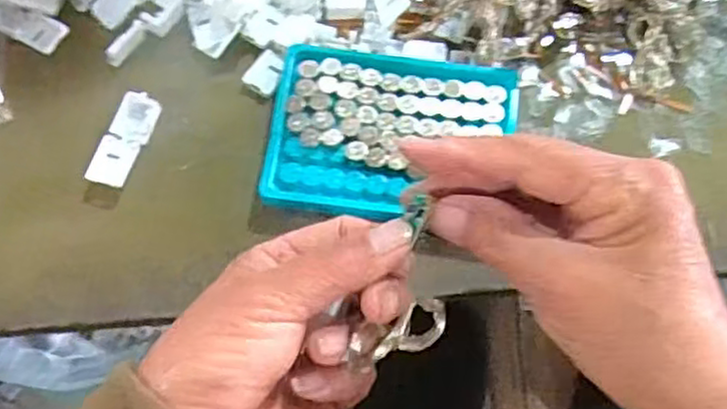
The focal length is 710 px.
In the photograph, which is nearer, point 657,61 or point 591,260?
point 591,260

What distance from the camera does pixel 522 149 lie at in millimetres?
242

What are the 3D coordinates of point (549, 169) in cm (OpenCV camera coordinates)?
(6.3, -1.2, 23.8)

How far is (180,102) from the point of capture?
403 millimetres

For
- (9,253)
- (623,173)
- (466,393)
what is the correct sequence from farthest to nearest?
1. (466,393)
2. (9,253)
3. (623,173)

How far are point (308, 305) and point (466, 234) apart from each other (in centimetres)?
6.2

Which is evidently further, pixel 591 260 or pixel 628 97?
pixel 628 97

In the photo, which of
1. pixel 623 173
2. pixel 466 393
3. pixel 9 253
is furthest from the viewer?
pixel 466 393

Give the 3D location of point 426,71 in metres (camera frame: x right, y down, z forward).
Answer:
(0.035, -0.074, 0.393)

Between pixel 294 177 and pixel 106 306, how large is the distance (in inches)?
4.65

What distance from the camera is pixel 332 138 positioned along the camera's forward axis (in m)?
0.379

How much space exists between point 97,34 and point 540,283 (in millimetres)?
302

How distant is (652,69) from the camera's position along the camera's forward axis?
0.411 m

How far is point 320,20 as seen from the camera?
0.419m

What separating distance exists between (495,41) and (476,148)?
0.555 feet

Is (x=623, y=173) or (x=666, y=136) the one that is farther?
(x=666, y=136)

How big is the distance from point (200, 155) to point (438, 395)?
0.871 ft

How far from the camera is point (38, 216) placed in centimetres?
38.2

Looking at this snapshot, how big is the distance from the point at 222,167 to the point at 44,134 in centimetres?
9.9

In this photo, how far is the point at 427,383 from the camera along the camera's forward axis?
0.539 meters

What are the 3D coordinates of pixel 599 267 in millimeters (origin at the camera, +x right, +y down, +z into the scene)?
(77, 21, 232)

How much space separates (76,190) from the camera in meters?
0.384

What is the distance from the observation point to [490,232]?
0.836 ft
